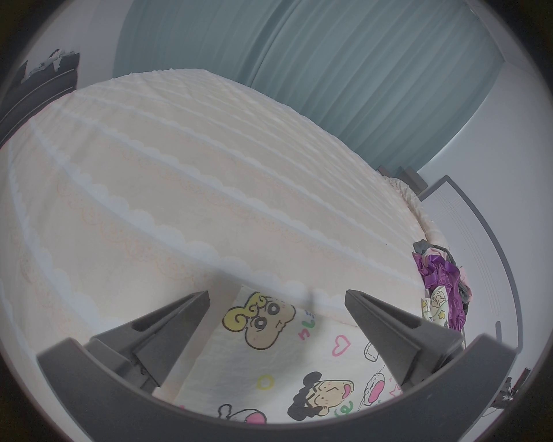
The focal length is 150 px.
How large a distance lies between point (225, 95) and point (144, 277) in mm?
544

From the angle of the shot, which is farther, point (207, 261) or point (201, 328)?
point (207, 261)

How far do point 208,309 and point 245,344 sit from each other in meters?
0.035

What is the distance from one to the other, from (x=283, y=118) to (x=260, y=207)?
471mm

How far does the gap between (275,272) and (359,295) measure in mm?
73

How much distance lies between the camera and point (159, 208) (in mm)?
110

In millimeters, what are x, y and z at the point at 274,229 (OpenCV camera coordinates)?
(-1, 9, 160)

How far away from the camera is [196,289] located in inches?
3.62

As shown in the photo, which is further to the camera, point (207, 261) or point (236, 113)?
point (236, 113)

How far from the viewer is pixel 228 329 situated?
8.3 cm

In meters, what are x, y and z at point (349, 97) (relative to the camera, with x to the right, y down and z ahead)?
(0.549, -0.921, 0.852)

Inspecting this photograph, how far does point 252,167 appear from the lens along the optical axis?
0.206m

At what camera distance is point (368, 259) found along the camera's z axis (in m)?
0.216

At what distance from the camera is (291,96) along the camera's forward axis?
3.008 feet

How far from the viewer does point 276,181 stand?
0.214 metres

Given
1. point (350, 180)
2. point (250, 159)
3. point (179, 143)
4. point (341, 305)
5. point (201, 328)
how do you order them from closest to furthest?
point (201, 328), point (341, 305), point (179, 143), point (250, 159), point (350, 180)

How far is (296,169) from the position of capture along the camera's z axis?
269mm

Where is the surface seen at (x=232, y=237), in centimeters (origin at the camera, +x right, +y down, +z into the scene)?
(-3.9, 1.4, 13.0)

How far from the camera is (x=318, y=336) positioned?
0.105 meters

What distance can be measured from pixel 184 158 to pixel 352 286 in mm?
257

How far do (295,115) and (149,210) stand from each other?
0.766 m

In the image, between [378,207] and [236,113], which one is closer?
[236,113]

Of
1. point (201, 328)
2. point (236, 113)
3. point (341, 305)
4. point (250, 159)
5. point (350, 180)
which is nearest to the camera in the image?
point (201, 328)
